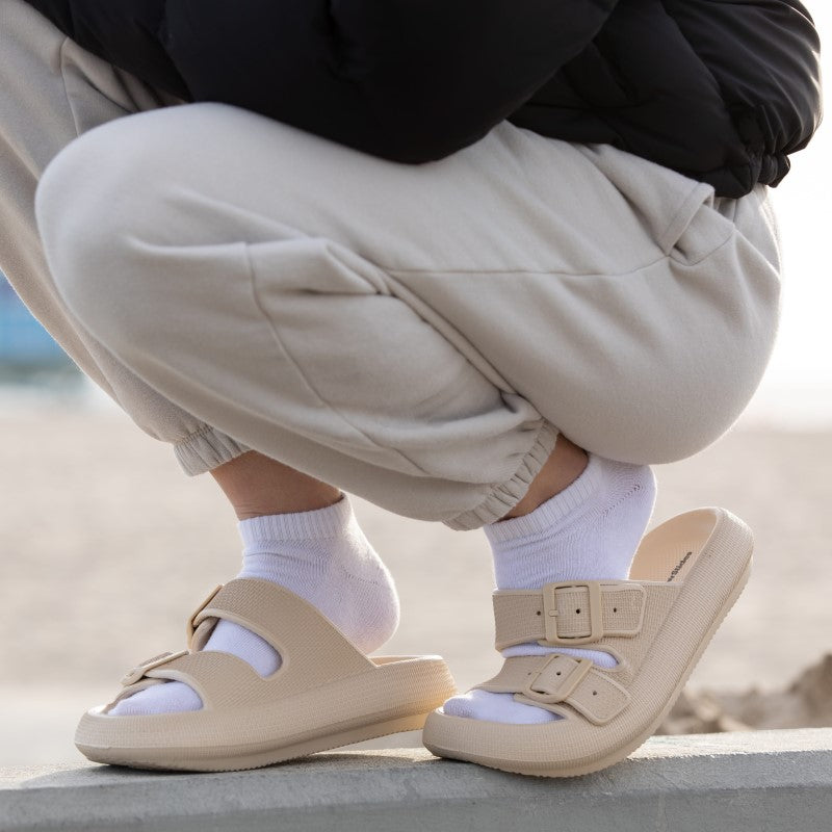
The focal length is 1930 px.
If you measured the sandal buckle near column 562, row 685 with a tape, what would you get along its longest side? Measure in cm. Format: JSON
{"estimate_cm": 5}

The sandal buckle near column 562, row 685 — depth? Measure in cm. Format: JSON
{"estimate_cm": 124}

gripper aperture needed for the tan sandal near column 271, row 703? Measure in cm. Format: JSON
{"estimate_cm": 12}

Distance of the elastic pant cuff near column 511, row 487 from the lens? Measure in cm. Format: JSON
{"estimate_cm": 127}

